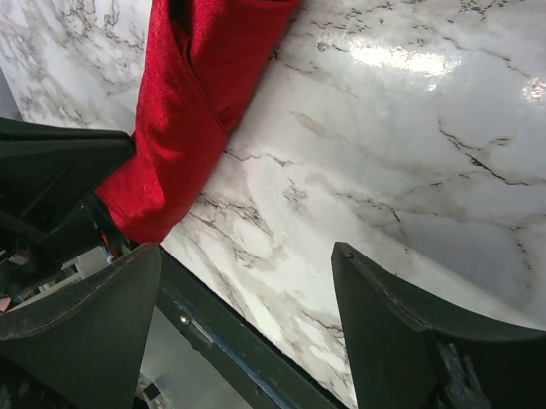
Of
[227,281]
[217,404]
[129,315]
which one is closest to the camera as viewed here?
[129,315]

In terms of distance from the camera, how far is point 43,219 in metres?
0.248

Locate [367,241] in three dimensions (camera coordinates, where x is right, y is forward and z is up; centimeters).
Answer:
(4.0, 16.7, -1.6)

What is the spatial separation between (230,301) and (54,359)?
0.239 metres

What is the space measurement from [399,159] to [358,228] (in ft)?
0.133

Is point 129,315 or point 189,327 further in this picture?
point 189,327

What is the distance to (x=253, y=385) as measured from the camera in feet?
1.146

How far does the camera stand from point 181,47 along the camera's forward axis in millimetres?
141

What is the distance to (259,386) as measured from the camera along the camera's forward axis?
0.338 m

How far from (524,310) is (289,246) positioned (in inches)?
4.35

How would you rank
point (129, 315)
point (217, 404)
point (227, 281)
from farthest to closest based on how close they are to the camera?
point (217, 404)
point (227, 281)
point (129, 315)

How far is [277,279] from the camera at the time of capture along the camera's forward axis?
237mm

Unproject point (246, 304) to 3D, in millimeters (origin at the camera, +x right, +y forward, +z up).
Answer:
(-20, 289, -74)

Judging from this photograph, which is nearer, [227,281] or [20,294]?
[227,281]

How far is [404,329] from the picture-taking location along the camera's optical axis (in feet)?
0.248

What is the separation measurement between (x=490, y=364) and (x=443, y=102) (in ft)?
0.289

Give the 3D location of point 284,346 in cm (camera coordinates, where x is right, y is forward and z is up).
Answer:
(0.8, 27.2, -9.9)

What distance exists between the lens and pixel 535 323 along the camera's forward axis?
0.422 feet

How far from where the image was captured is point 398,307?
0.279 feet

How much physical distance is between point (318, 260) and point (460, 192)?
8.7cm

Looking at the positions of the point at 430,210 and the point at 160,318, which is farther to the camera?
the point at 160,318

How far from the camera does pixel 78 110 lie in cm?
36.7

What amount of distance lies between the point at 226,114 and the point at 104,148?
0.347 feet
